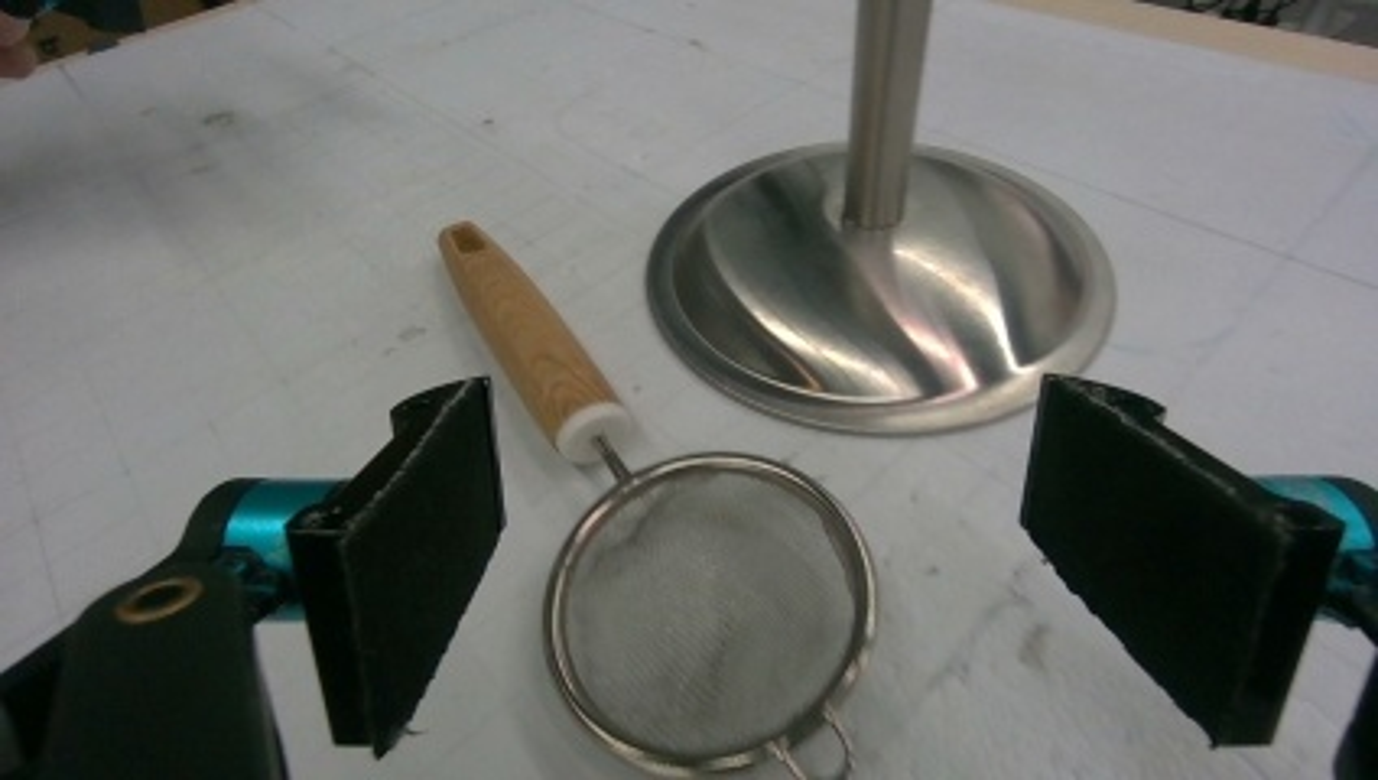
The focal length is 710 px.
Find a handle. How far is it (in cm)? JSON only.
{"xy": [531, 342], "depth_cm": 19.4}
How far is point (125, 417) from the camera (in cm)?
22.1
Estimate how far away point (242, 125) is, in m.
0.360
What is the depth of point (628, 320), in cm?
22.6
